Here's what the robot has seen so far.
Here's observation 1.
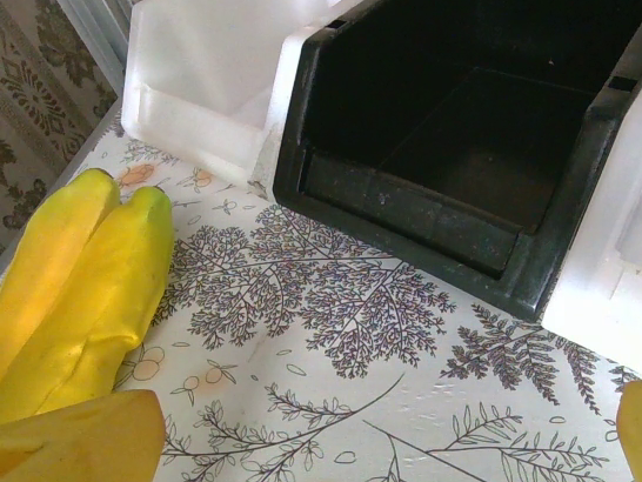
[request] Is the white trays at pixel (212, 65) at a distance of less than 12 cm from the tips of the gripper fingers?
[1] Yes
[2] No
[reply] [2] No
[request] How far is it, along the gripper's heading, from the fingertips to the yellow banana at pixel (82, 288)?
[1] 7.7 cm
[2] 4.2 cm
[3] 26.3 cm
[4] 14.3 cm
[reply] [1] 7.7 cm
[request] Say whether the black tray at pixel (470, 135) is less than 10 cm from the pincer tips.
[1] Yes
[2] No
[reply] [2] No
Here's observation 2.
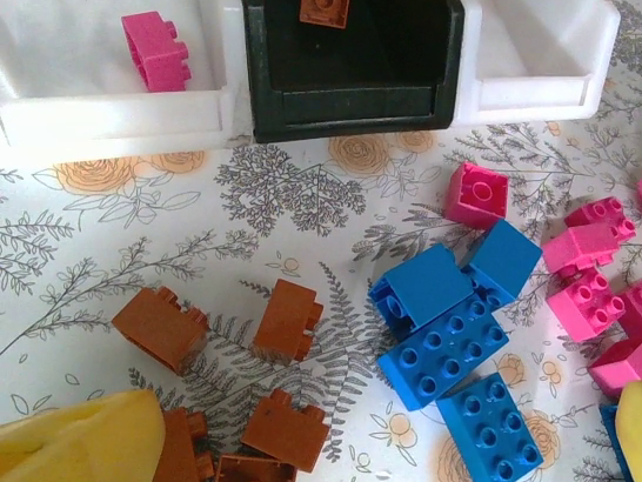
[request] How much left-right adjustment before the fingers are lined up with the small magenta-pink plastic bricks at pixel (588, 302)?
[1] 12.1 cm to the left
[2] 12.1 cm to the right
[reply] [2] 12.1 cm to the right
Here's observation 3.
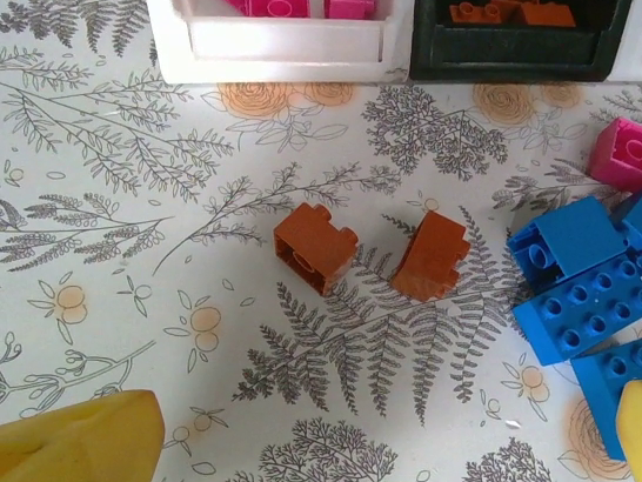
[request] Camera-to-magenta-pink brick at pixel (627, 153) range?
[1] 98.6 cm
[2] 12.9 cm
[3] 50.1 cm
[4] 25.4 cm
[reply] [4] 25.4 cm
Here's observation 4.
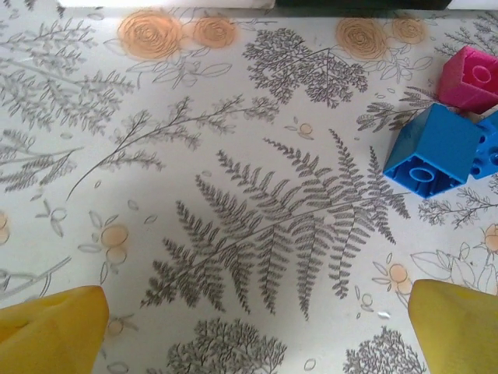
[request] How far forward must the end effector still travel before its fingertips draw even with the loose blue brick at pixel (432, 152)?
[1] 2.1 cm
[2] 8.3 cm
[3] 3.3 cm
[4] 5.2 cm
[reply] [2] 8.3 cm
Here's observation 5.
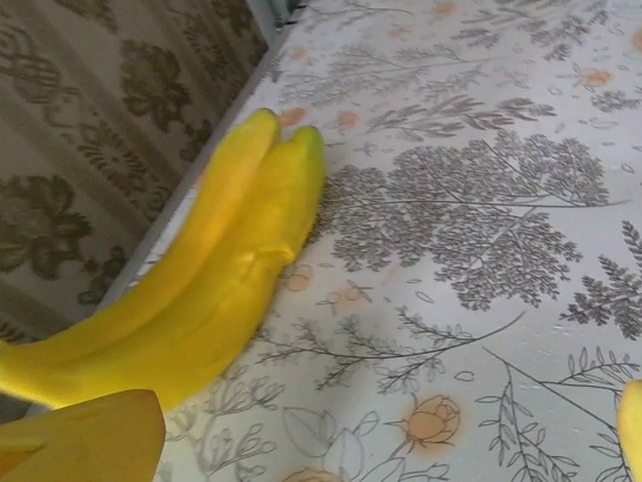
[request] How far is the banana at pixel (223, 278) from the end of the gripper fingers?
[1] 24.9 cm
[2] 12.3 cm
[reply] [2] 12.3 cm
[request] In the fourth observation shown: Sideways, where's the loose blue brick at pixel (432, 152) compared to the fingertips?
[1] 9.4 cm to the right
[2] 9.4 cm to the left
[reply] [1] 9.4 cm to the right
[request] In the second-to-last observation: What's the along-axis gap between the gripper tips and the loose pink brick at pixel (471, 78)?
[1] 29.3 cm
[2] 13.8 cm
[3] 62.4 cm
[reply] [2] 13.8 cm
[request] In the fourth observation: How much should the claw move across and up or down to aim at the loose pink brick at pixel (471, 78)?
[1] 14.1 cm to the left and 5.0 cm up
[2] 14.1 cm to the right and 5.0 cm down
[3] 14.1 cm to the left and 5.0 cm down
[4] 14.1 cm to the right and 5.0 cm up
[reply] [4] 14.1 cm to the right and 5.0 cm up
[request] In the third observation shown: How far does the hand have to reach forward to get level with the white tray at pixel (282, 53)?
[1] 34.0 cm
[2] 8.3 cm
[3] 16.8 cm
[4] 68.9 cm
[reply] [3] 16.8 cm
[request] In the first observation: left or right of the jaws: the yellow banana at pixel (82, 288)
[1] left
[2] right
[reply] [1] left
